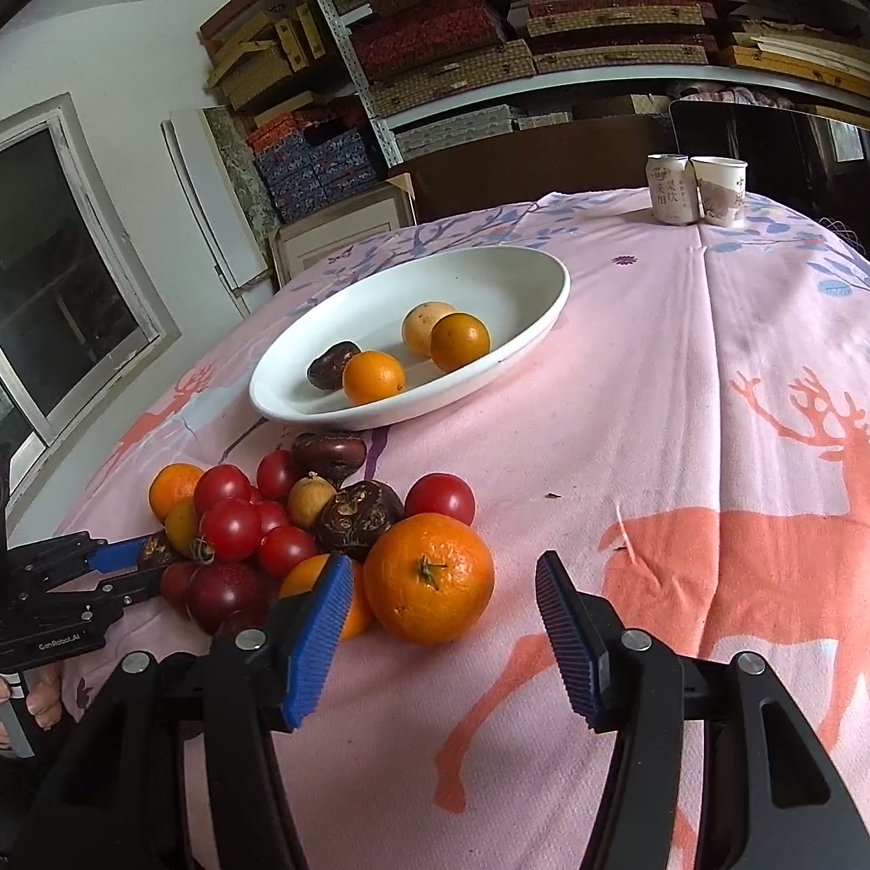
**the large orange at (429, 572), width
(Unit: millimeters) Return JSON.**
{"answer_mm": 43}

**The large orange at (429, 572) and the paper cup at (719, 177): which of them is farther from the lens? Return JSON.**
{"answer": "paper cup"}

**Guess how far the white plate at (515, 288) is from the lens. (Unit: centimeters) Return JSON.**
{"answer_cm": 32.0}

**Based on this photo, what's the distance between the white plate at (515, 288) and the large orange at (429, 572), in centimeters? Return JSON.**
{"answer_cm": 27.0}

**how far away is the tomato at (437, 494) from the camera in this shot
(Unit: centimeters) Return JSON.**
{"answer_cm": 16.7}

